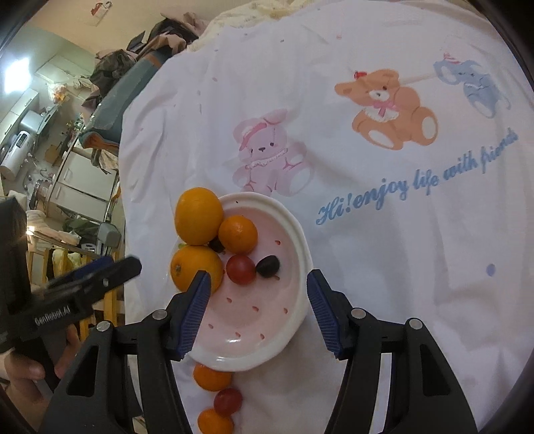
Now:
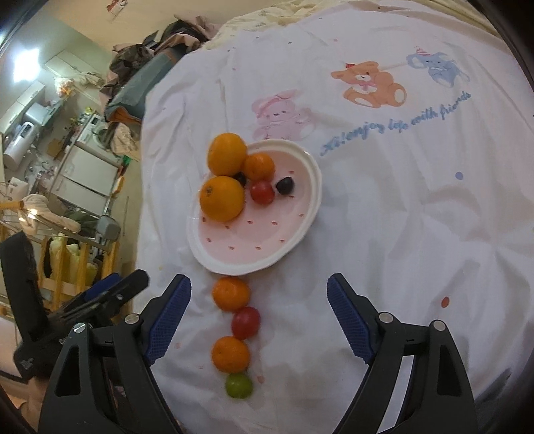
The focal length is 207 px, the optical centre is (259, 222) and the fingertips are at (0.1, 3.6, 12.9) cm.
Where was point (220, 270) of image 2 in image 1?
[198, 357]
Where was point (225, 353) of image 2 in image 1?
[209, 425]
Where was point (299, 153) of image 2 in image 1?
[287, 221]
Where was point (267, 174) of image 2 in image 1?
[246, 249]
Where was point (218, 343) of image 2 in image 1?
[203, 414]
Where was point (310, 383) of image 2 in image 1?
out of view
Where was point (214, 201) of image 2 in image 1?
[184, 281]
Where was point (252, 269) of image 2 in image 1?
[230, 367]
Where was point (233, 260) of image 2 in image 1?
[211, 346]
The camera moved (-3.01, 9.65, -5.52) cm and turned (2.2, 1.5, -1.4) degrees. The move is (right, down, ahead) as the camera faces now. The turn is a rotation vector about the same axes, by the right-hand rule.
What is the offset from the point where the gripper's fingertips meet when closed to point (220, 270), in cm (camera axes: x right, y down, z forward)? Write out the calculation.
In image 1: (198, 357)
Lens distortion: too large to triangulate
Depth: about 23.0 cm
Right of the camera: about -4.4 cm
Down from the camera: about 5.5 cm
Offset = (right, down, depth) - fingertips = (-4.4, 5.5, 23.0) - (0.1, 3.6, 12.9) = (-4.5, 1.9, 10.1) cm
Between the fingers? no
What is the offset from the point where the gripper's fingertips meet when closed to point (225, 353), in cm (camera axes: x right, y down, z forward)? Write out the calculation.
In image 1: (209, 425)
Lens distortion: too large to triangulate
Depth: about 18.2 cm
Right of the camera: about -3.5 cm
Down from the camera: about 13.7 cm
Offset = (right, down, depth) - fingertips = (-3.5, 13.7, 18.2) - (0.1, 3.6, 12.9) = (-3.6, 10.1, 5.3) cm
Between the fingers? no
